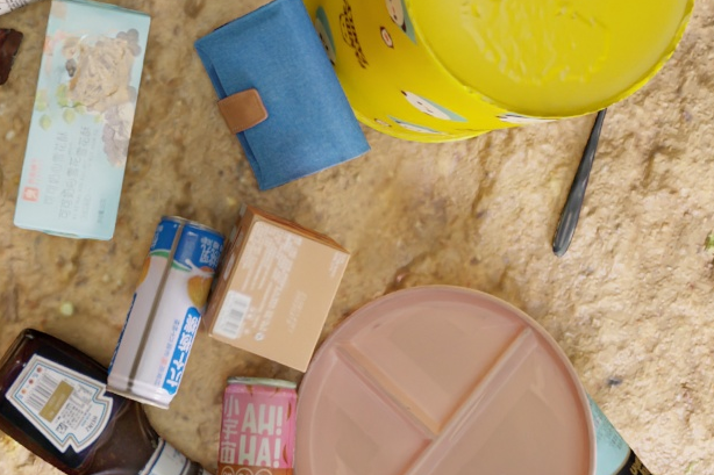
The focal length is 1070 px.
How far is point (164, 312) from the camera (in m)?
0.770
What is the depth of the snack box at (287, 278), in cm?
80.0
